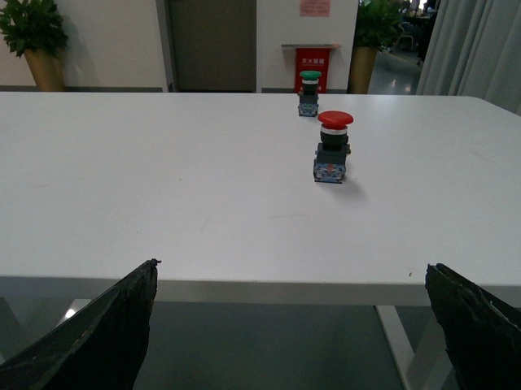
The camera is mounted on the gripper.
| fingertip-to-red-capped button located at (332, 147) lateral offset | Right: 6.8 centimeters |
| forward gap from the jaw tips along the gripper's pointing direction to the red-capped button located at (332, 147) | 25.4 centimeters |
